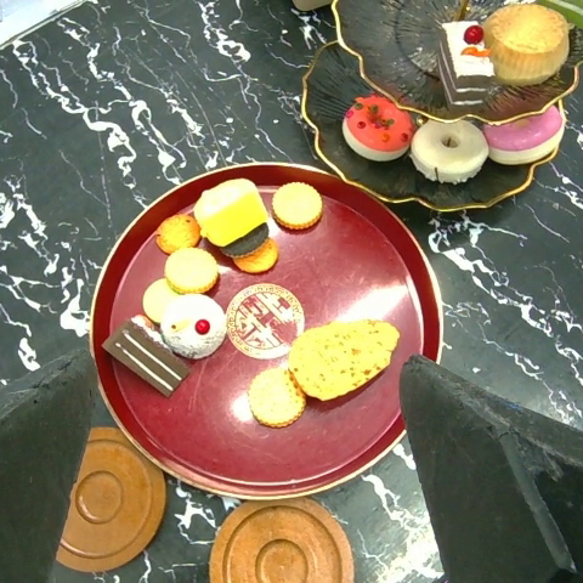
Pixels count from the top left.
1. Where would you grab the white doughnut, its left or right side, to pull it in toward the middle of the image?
left
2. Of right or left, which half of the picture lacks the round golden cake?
left
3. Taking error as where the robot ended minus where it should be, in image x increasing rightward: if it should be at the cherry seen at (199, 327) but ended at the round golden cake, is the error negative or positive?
positive
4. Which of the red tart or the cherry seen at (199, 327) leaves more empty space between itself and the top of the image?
the cherry
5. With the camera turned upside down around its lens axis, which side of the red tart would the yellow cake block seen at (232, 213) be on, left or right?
right
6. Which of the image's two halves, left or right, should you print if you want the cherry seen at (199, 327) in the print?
left
